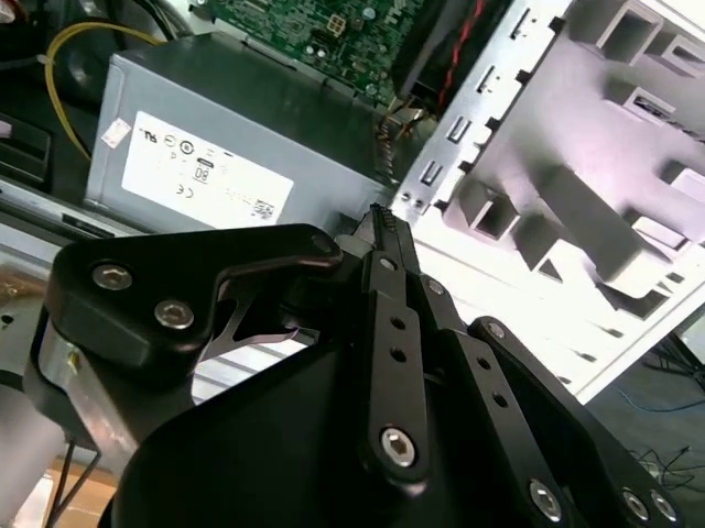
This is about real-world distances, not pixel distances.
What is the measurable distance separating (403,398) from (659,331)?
493mm

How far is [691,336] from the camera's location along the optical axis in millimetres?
1298

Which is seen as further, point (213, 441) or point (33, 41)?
point (33, 41)

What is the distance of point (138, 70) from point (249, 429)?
18.2 centimetres

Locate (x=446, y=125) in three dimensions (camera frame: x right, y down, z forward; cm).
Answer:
(4.0, -5.7, 18.3)

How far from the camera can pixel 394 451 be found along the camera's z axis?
6.5 cm

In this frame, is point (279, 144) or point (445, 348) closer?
point (445, 348)

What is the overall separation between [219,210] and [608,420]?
2.035 meters

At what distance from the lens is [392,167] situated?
238mm

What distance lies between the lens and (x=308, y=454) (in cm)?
6.6

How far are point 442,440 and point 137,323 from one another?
0.188ft

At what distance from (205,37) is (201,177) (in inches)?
4.84

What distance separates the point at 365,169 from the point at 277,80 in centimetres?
10.7

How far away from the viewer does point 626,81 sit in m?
0.321

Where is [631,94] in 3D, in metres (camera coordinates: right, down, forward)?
(0.198, -0.118, 0.305)

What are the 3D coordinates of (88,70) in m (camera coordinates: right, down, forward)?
(-0.203, -0.147, 0.334)

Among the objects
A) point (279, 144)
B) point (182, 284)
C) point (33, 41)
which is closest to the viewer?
point (182, 284)

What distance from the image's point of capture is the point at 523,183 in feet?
1.204

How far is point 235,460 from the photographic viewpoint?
0.060 metres

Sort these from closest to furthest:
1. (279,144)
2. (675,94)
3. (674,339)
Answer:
(279,144)
(675,94)
(674,339)

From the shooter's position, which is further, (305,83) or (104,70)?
(104,70)

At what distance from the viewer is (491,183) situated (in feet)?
1.209

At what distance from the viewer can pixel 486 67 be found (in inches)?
6.66
